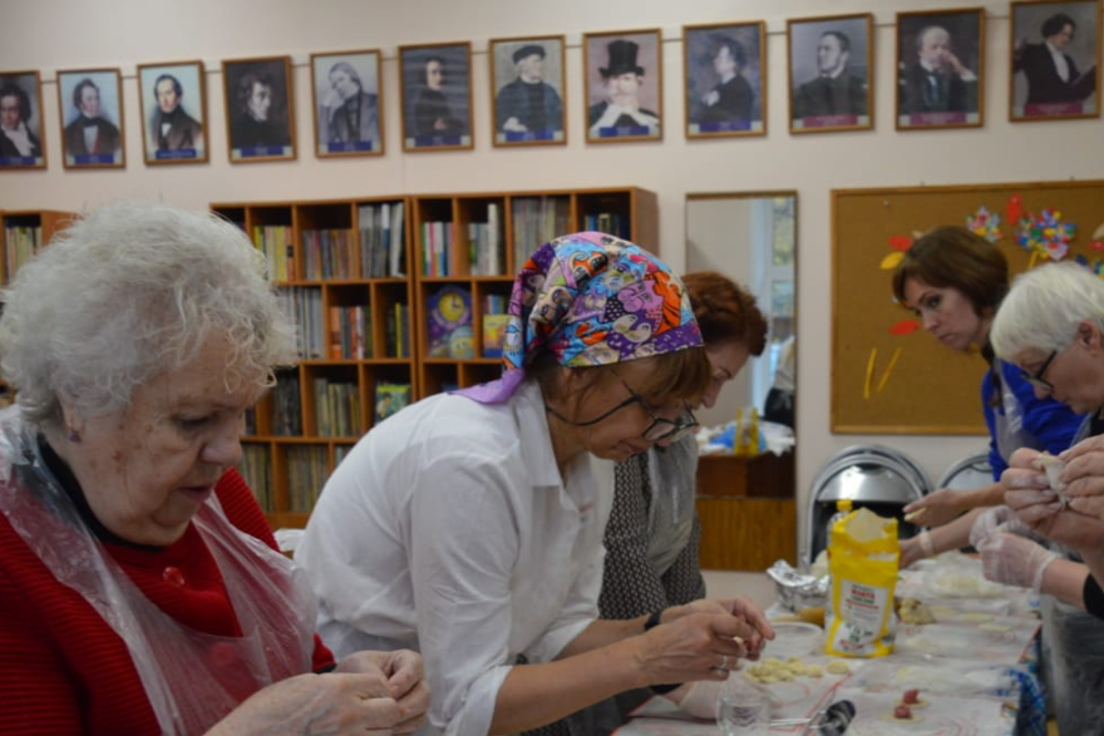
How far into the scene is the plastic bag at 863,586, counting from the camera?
238.7 centimeters

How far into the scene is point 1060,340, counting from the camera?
246.0 centimeters

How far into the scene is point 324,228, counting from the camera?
493.1 centimeters

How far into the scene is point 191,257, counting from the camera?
129.9 centimeters

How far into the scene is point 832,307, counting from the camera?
459.3 centimeters

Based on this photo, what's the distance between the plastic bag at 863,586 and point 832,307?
232.4 centimeters

